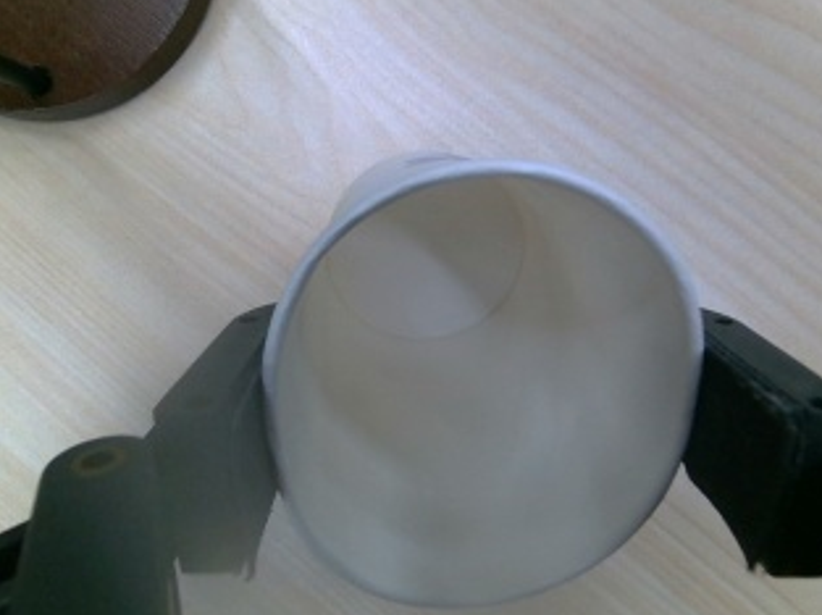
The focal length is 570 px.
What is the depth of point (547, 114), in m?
0.17
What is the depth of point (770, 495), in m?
0.07
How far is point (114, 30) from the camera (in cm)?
15.9
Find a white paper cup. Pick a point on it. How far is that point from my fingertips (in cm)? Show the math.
Where the fingertips would meet: at (472, 337), depth ≈ 11.2 cm
White paper cup: at (484, 342), depth ≈ 15.3 cm
Forward = object depth − fingertip depth = 15.3 − 11.2 = 4.1 cm
Right of the fingertips ≈ 0.7 cm
Down from the fingertips ≈ 0.4 cm
Total distance = √(forward² + right² + down²) = √(4.1² + 0.7² + 0.4²) = 4.2 cm
